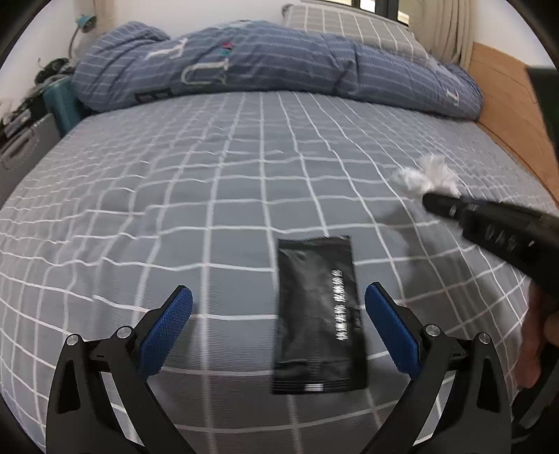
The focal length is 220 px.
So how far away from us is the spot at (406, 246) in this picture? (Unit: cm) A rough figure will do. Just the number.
17
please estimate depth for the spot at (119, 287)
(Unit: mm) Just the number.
125
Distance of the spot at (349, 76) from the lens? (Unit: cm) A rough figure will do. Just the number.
52
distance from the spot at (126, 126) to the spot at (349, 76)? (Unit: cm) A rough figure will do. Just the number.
66
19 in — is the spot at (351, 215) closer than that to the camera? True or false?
true
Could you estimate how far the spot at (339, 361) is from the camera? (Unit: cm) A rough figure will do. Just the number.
11
